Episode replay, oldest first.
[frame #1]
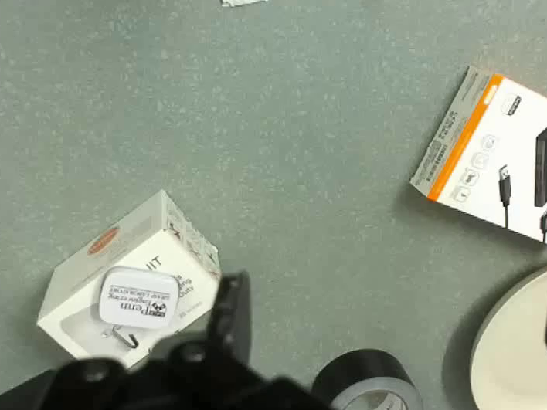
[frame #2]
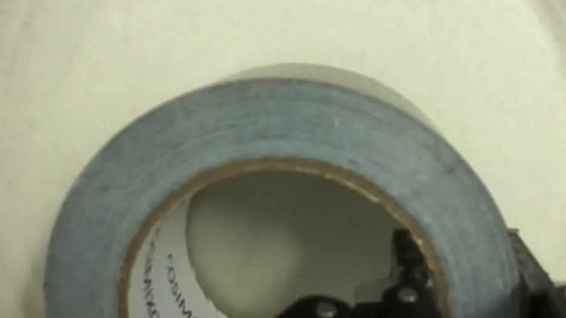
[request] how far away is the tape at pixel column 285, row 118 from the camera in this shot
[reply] Roughly 13.6 centimeters.
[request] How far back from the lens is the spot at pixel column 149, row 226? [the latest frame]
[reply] Roughly 14.4 centimeters.
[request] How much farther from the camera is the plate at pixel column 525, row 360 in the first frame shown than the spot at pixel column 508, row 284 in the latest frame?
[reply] 54.7 centimeters.
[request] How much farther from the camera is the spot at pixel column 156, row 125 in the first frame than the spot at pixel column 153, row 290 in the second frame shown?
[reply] 33.8 centimeters.
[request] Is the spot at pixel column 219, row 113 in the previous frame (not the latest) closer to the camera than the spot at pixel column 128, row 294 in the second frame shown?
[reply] No.
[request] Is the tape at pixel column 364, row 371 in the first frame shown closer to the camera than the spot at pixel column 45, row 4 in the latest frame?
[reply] No.
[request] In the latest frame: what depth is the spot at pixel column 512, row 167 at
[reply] Roughly 19.4 centimeters.
